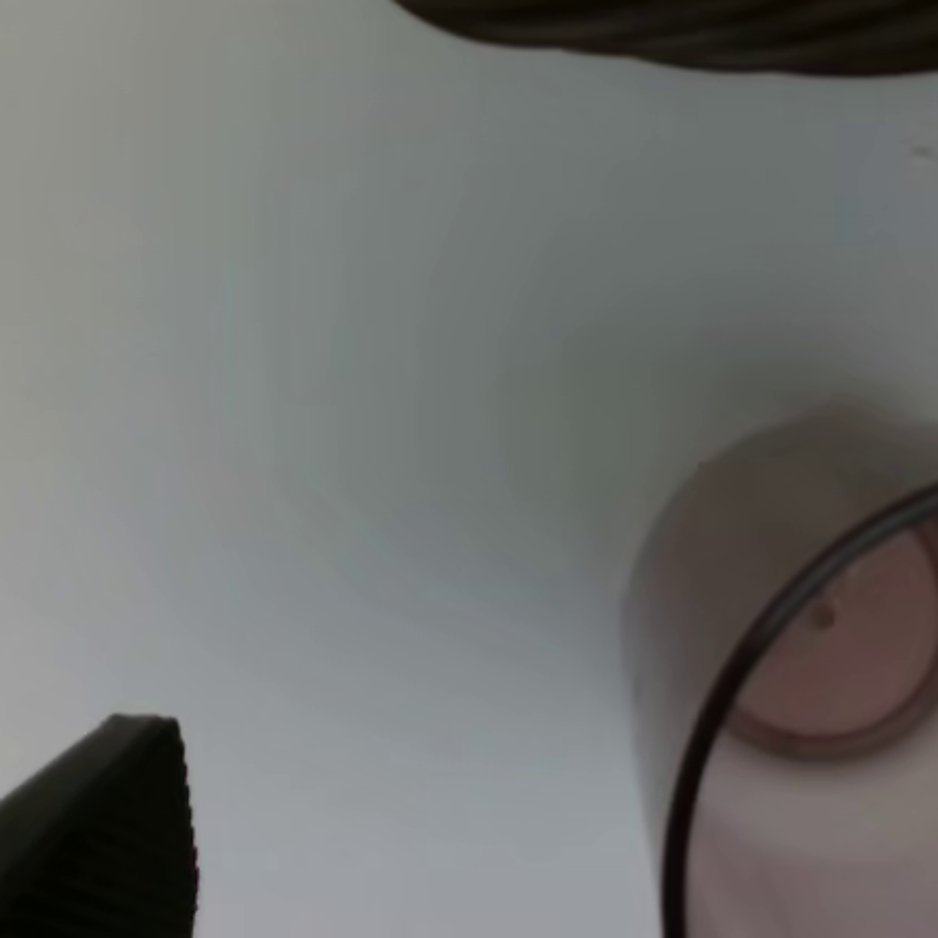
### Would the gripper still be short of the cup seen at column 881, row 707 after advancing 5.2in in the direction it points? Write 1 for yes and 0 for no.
0

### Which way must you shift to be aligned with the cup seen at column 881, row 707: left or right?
I'm going with right.

